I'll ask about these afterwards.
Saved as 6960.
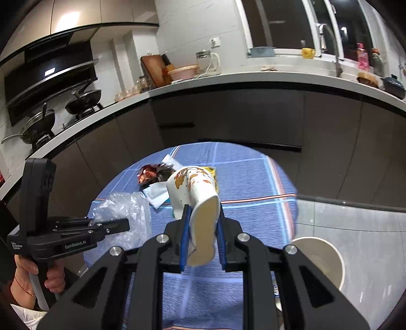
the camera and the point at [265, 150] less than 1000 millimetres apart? yes
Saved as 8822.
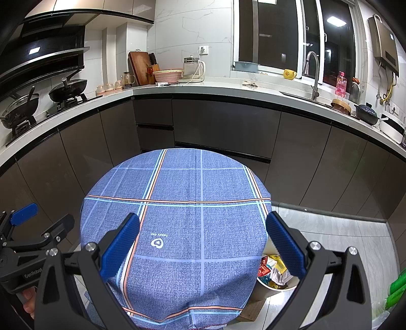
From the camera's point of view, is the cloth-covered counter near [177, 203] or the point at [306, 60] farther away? the point at [306, 60]
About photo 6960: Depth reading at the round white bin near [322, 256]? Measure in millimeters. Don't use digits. two hundred sixty-seven millimetres
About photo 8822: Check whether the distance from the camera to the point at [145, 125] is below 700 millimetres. no
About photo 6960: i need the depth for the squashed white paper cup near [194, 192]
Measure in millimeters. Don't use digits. one hundred twelve millimetres
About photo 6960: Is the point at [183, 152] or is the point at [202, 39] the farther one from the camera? the point at [202, 39]
